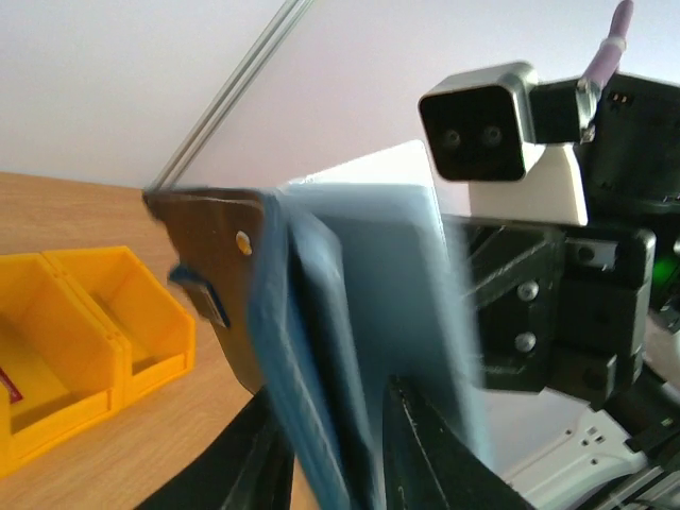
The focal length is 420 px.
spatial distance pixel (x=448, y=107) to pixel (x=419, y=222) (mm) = 108
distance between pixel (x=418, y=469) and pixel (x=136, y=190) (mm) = 912
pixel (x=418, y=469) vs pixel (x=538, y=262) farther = pixel (x=538, y=262)
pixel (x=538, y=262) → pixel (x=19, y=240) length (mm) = 613
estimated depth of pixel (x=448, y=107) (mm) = 170
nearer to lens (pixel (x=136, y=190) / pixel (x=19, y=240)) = pixel (x=19, y=240)
